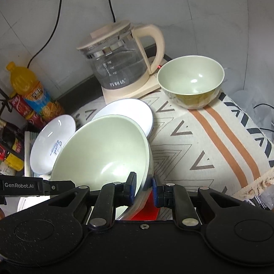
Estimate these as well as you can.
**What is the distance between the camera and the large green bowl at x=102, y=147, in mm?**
I'd say 219 millimetres.

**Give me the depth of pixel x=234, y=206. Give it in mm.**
About 63 millimetres.

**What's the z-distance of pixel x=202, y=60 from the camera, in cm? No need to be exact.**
It's 34 centimetres away.

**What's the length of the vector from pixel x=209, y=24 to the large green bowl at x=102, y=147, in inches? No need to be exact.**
Roughly 27 inches in a straight line.

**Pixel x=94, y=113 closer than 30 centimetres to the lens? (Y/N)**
N.

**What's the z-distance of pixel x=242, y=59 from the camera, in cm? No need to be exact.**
70 centimetres from the camera.

